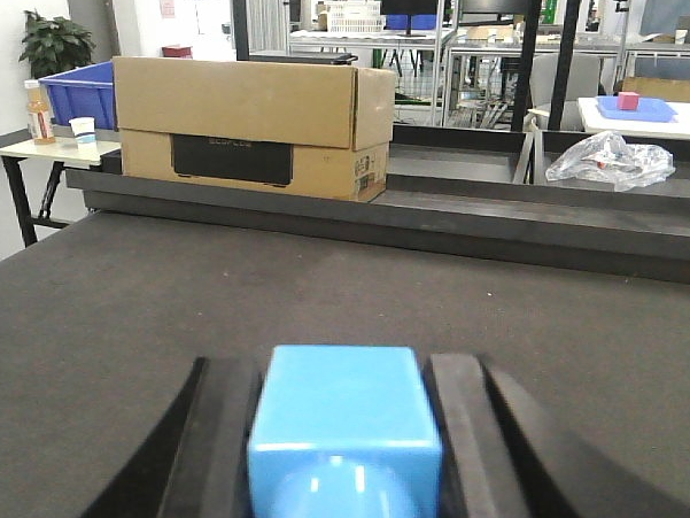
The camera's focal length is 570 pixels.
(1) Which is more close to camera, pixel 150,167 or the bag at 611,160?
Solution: pixel 150,167
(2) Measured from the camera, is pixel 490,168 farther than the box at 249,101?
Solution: Yes.
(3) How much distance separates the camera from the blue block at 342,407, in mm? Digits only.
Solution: 95
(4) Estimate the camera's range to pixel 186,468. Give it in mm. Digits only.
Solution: 83
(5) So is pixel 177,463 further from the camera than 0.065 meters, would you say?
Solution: Yes.
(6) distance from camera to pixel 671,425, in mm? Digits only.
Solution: 592
